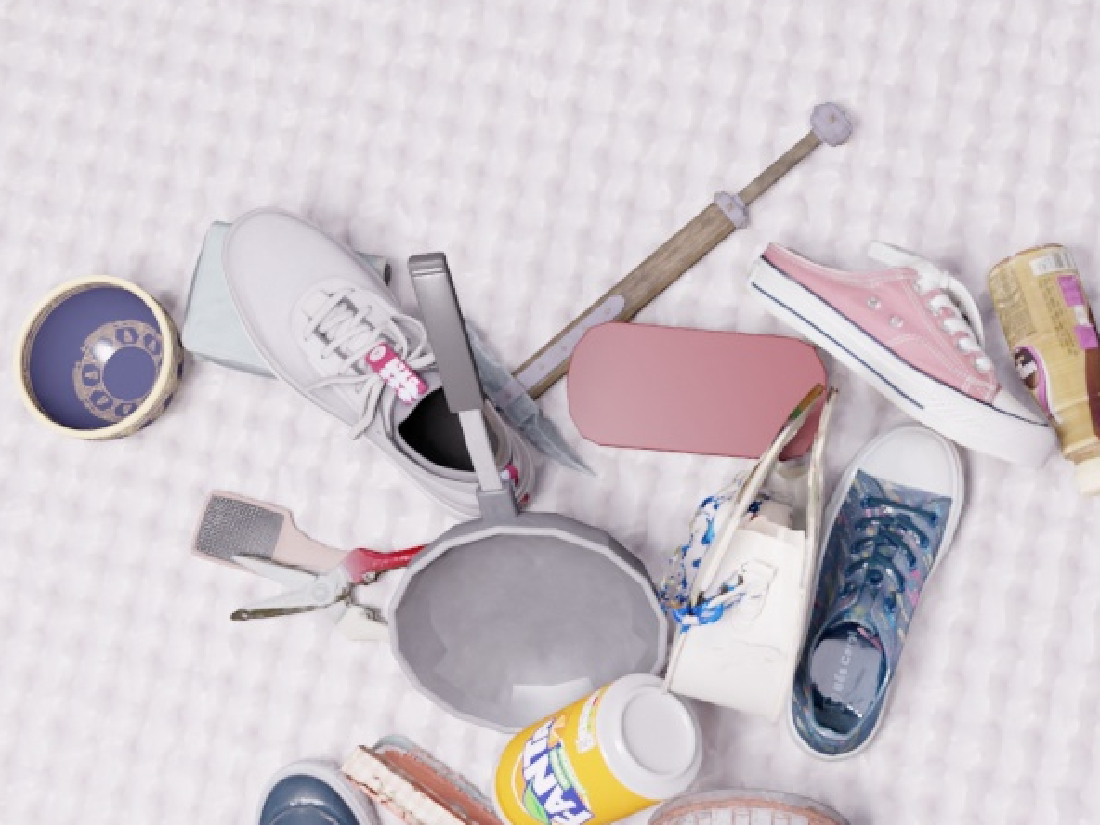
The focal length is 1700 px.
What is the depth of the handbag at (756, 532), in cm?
104.5
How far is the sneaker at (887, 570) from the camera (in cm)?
111.1
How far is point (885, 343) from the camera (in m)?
1.077
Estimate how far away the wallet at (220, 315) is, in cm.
118.2
